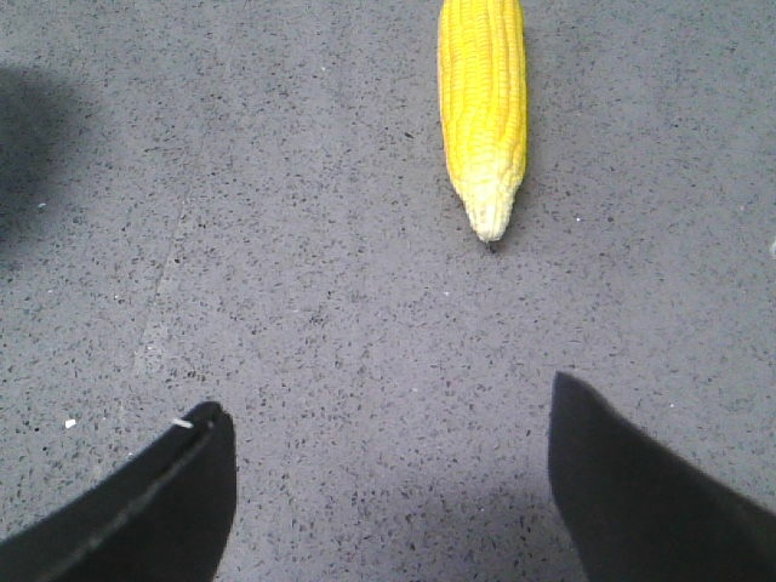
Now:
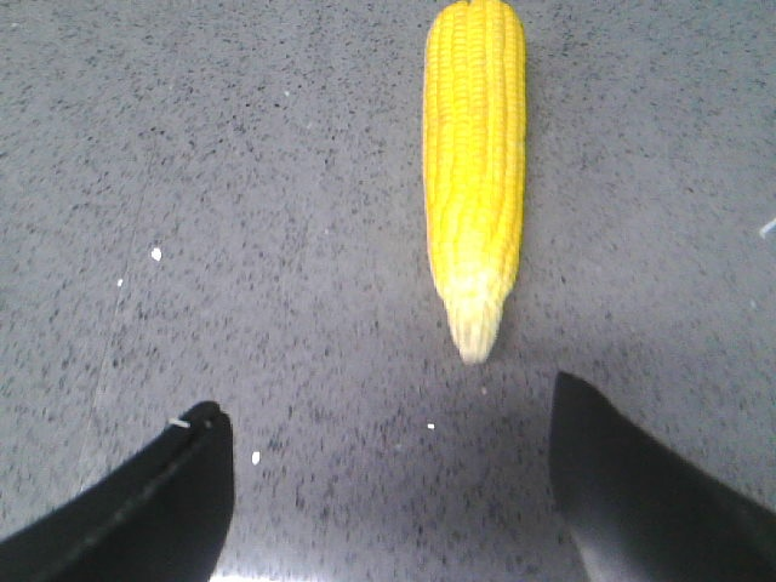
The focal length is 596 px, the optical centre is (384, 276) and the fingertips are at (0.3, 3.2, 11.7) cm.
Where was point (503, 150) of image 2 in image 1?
[507, 76]
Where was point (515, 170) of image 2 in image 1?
[518, 92]
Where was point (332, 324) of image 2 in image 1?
[364, 230]
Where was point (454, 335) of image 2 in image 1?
[471, 218]
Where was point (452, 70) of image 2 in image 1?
[461, 25]
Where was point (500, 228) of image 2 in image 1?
[507, 130]
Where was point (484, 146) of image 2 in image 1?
[490, 72]
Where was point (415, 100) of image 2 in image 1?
[431, 69]
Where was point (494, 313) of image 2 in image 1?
[505, 197]
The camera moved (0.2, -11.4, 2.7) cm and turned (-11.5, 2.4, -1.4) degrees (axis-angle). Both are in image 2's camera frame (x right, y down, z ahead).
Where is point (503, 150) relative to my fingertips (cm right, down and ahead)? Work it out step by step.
Same point in image 1: (507, 76)
Lens distortion: small
Corrected for the turn = (507, 76) rotated by (11.5, -2.4, 1.4) degrees = (498, -63)
Parallax in y = -63 − 150 = -213 px
Pixels from centre = -63 − 276 = -339 px
Depth = (focal length × move down − pixels from centre × move ahead) ÷ parallax = (596 × (-11.4) − (-339) × 2.7) ÷ (-213) = (-6794.4 − (-915.3)) ÷ (-213) = -5879.1 ÷ (-213) = 27.6 cm
Right of the camera = (x − centre x) × depth ÷ focal length = (503 − 384) × 27.6 ÷ 596 = 5.5 cm
Down from the camera = (y − centre y) × depth ÷ focal length = (150 − 276) × 27.6 ÷ 596 = -5.8 cm
Offset = (right, down, depth) − fingertips = (5.5, -5.8, 27.6) − (0.3, 3.2, 11.7) = (5.2, -9.0, 15.9) cm
Would closing now pinch that exact spot? no
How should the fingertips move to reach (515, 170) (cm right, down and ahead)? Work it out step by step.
Same point in image 1: (518, 92)
Lens distortion: small
Corrected for the turn = (518, 92) rotated by (11.5, -2.4, 1.4) degrees = (509, -44)
Parallax in y = -44 − 170 = -214 px
Pixels from centre = -44 − 276 = -320 px
Depth = (focal length × move down − pixels from centre × move ahead) ÷ parallax = (596 × (-11.4) − (-320) × 2.7) ÷ (-214) = (-6794.4 − (-864)) ÷ (-214) = -5930.4 ÷ (-214) = 27.7 cm
Right of the camera = (x − centre x) × depth ÷ focal length = (515 − 384) × 27.7 ÷ 596 = 6.1 cm
Down from the camera = (y − centre y) × depth ÷ focal length = (170 − 276) × 27.7 ÷ 596 = -4.9 cm
Offset = (right, down, depth) − fingertips = (6.1, -4.9, 27.7) − (0.3, 3.2, 11.7) = (5.8, -8.1, 16.0) cm
Would closing now pinch that exact spot? no
